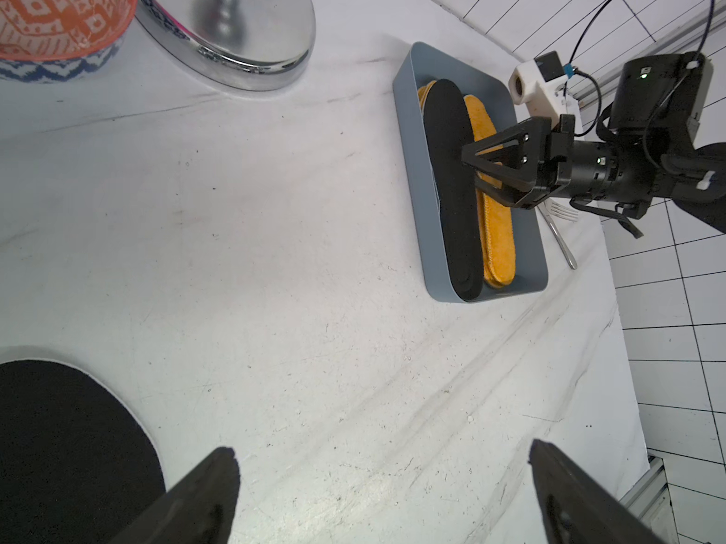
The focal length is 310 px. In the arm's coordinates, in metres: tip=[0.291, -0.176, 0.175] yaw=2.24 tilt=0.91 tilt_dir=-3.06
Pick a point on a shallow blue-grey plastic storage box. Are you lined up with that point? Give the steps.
Shallow blue-grey plastic storage box: at (427, 64)
Spot straight below the gripper: (242, 403)
Error right in the image ≈ 0.160 m
Error up in the image ≈ 0.335 m
Image right, in the arm's axes = (cos(yaw), sin(yaw)) = (cos(2.24), sin(2.24)) = (-0.620, 0.784)
Image up, in the arm's axes = (-sin(yaw), cos(yaw)) = (-0.784, -0.620)
Move = error right · image right + error up · image up = 0.160 · (-0.620, 0.784) + 0.335 · (-0.784, -0.620) = (-0.362, -0.082) m
New position = tip + move = (0.291, -0.176) + (-0.362, -0.082) = (-0.071, -0.258) m
Distance to move = √((-0.362)² + (-0.082)²) = 0.371 m
Lined up (within 0.02 m)? 0.371 ≥ 0.02, so no
